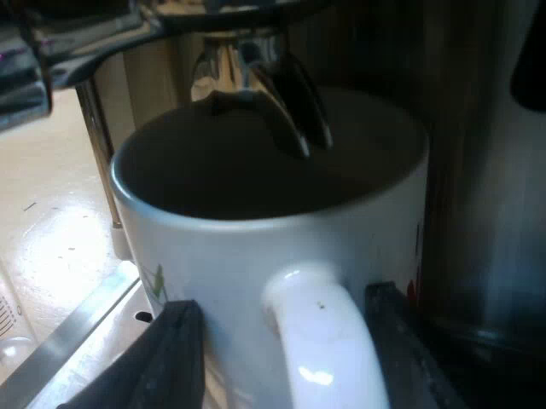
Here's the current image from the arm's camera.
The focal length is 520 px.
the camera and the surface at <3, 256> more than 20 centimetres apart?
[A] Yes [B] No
[A]
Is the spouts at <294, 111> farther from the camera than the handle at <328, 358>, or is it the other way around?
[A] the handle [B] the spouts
[B]
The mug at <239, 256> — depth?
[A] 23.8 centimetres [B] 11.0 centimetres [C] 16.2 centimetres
[B]
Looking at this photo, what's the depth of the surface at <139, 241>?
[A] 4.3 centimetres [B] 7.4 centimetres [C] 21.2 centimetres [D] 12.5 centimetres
[D]
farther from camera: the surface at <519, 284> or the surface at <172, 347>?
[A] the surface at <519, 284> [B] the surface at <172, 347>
[A]
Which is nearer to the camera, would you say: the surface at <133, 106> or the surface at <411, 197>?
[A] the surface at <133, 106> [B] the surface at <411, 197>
[B]
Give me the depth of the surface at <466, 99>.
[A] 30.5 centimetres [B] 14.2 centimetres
[B]
